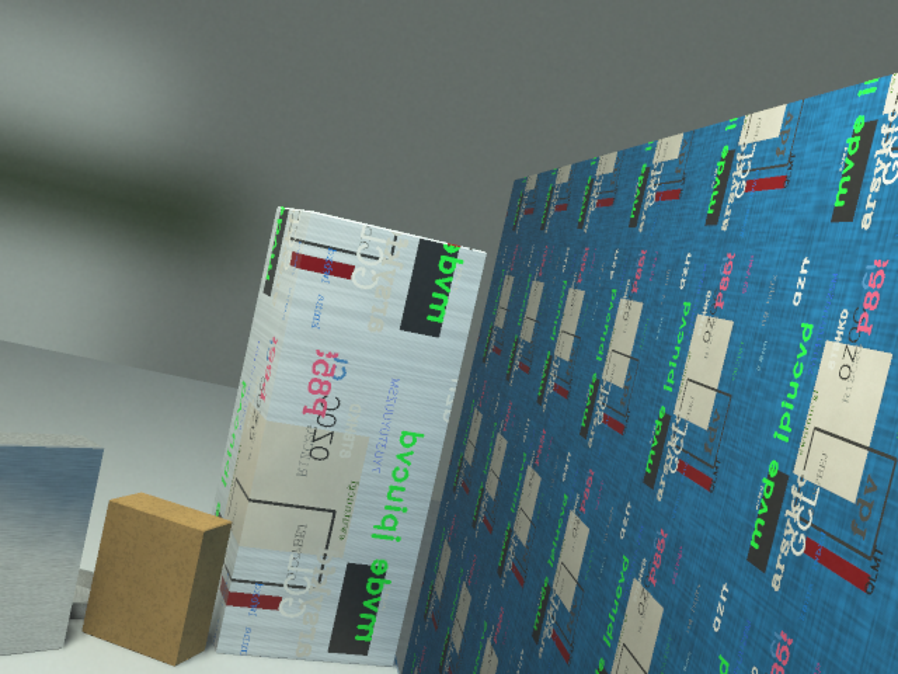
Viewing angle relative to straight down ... 86 deg
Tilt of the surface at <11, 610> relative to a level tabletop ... 90 deg
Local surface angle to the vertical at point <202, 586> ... 0 deg
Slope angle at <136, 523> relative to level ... 90 deg
